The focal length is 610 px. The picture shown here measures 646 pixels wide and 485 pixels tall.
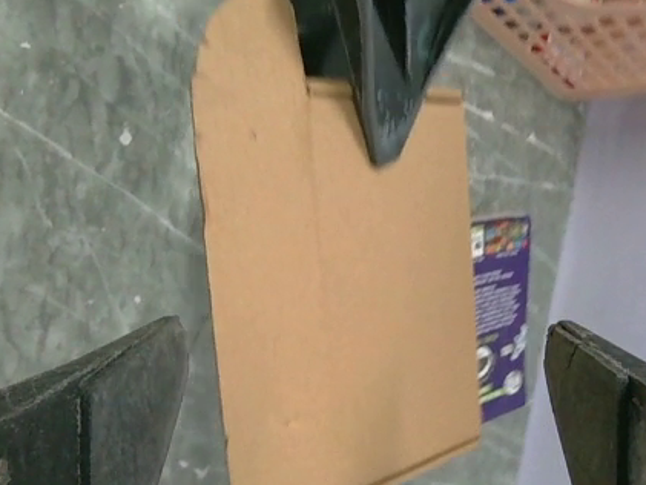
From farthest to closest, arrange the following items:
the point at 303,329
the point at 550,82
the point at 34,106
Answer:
the point at 550,82 > the point at 34,106 > the point at 303,329

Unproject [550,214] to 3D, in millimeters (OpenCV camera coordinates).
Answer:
(247, -31, 635)

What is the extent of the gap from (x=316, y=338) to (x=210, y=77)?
0.354 ft

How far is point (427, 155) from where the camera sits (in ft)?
0.92

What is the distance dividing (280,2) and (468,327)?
17.4cm

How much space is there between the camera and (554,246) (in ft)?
2.12

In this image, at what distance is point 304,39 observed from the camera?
29.8 cm

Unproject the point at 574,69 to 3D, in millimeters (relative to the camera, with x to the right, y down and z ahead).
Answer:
(243, -167, 562)

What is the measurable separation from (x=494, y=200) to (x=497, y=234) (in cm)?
4.6

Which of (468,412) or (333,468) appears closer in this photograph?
(333,468)

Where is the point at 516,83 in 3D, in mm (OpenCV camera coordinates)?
(191, -157, 583)

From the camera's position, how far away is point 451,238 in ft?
0.96

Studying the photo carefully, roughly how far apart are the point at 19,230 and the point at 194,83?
0.18m

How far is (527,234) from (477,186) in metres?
0.07

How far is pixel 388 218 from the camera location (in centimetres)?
26.9

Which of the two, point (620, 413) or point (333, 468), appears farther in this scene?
point (333, 468)

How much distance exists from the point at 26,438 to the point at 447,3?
23.3 cm

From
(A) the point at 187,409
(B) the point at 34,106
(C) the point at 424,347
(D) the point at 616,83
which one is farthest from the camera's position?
(D) the point at 616,83

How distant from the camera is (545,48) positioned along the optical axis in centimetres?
54.5

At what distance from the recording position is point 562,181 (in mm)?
643

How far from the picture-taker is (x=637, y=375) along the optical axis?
97mm

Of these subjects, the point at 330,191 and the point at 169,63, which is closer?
the point at 330,191

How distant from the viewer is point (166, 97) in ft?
1.27
